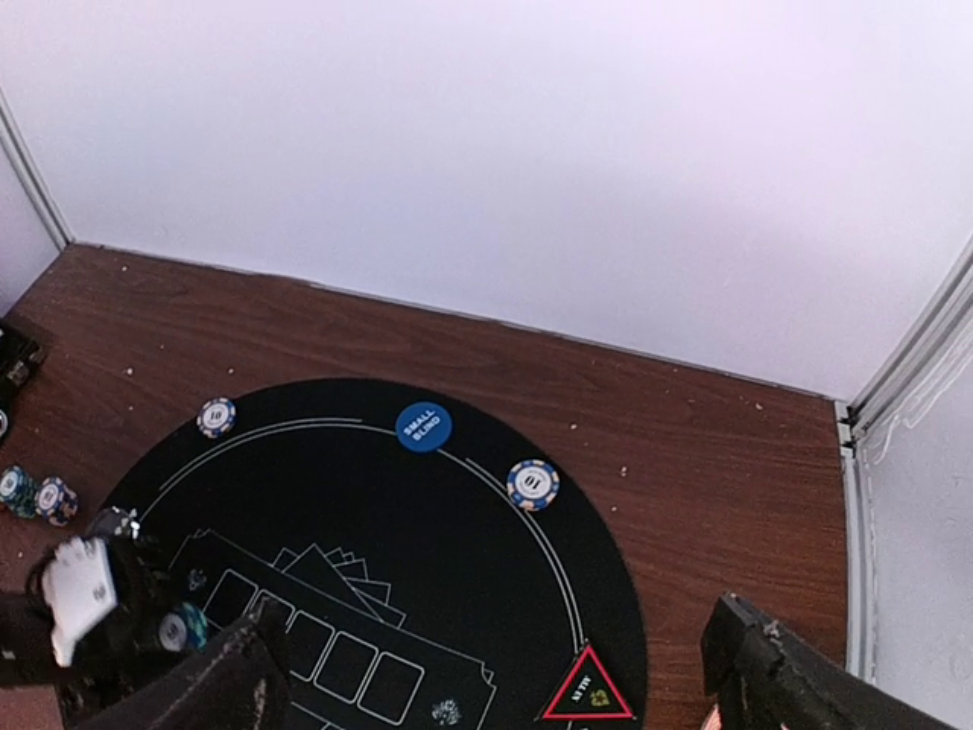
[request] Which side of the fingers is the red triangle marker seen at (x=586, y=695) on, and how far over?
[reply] right by 5.9 centimeters
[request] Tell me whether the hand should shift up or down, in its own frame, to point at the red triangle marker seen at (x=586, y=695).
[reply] down
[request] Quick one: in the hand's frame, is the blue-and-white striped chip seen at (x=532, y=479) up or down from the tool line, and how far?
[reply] down by 15.4 centimeters
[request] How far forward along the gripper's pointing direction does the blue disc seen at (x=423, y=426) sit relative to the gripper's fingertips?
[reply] roughly 31.5 centimeters
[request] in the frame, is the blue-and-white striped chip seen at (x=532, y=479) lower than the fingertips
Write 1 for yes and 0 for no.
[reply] 0
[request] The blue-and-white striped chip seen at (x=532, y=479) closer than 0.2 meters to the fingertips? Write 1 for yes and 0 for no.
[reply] 0
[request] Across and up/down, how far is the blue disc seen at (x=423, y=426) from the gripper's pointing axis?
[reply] left by 6.3 centimeters, down by 13.9 centimeters
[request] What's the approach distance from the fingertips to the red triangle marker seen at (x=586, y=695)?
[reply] roughly 11.5 centimeters
